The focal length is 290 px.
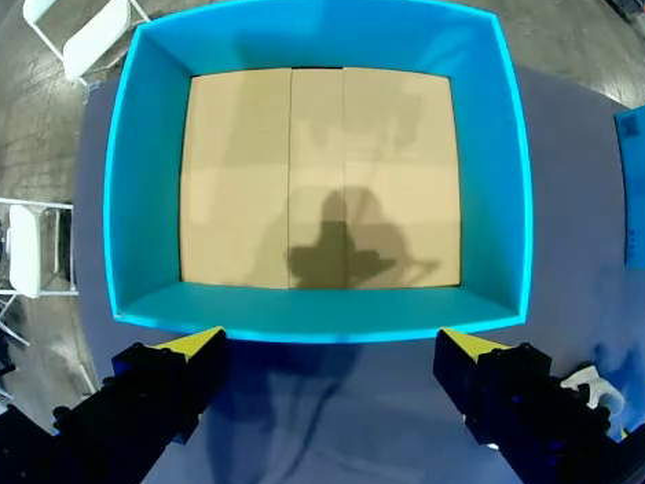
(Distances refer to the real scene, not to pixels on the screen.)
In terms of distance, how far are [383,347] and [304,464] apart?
250mm

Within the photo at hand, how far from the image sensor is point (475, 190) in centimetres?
29.1

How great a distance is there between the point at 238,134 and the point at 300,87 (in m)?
0.097

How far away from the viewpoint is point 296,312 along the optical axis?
0.841 feet

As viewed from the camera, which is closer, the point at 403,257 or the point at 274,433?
the point at 403,257

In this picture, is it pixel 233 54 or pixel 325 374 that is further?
pixel 325 374

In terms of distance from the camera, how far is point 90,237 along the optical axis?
356 mm

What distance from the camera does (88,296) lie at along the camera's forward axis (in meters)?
0.362

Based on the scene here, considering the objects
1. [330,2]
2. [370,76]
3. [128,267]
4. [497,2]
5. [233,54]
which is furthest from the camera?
[497,2]

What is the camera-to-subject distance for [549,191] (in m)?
0.330

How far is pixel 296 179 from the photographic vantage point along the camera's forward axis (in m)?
0.334

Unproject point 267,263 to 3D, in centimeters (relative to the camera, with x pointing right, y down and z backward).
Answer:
(-6.5, 2.6, -34.2)

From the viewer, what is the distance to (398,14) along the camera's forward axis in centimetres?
20.8

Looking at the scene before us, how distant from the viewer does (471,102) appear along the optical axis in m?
0.273

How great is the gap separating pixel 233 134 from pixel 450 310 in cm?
31.4

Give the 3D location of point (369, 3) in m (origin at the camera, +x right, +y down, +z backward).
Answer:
(0.041, -0.215, -0.195)

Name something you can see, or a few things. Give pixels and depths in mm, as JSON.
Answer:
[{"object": "shoebox", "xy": [308, 24], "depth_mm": 232}]

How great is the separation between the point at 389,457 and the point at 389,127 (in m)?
0.489
